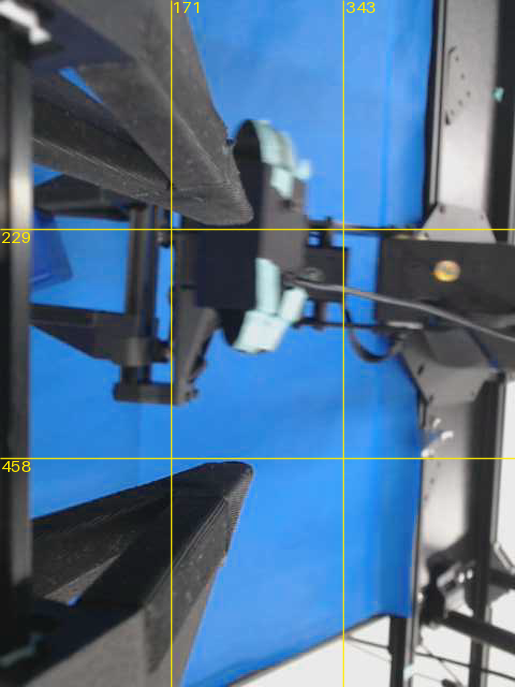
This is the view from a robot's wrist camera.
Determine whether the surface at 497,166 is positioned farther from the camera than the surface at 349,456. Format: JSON {"result": true}
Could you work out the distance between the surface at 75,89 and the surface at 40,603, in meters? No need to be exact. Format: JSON {"result_m": 0.09}
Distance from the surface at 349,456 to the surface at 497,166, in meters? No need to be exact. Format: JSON {"result_m": 0.39}
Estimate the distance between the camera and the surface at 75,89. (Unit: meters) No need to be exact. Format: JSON {"result_m": 0.13}
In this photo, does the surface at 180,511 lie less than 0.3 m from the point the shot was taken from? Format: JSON {"result": true}
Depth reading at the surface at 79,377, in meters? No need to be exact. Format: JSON {"result_m": 0.44}
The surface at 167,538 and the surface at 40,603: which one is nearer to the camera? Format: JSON {"result": "surface at 40,603"}
